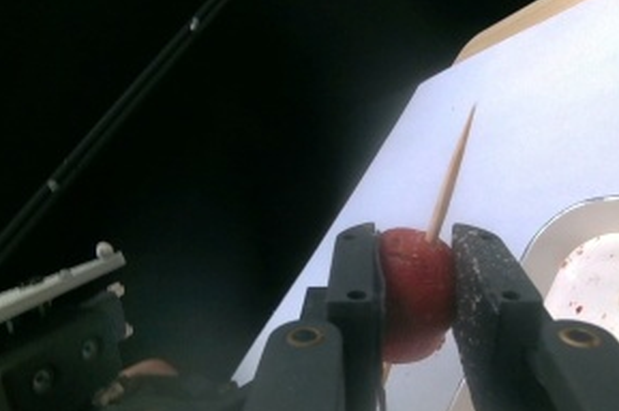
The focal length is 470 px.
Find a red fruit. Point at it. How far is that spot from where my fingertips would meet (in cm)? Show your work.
Where the fingertips would meet: pixel (408, 262), depth ≈ 11.2 cm
Red fruit: pixel (416, 290), depth ≈ 9.2 cm
Forward = object depth - fingertip depth = 9.2 - 11.2 = -2.0 cm
Right of the fingertips ≈ 0.0 cm
Down from the fingertips ≈ 0.4 cm
Straight-line distance = sqrt(forward^2 + right^2 + down^2) = sqrt((-2.0)^2 + 0.0^2 + 0.4^2) = 2.0 cm
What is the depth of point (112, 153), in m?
1.03
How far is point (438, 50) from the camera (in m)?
1.29
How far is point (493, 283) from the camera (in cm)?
7.9
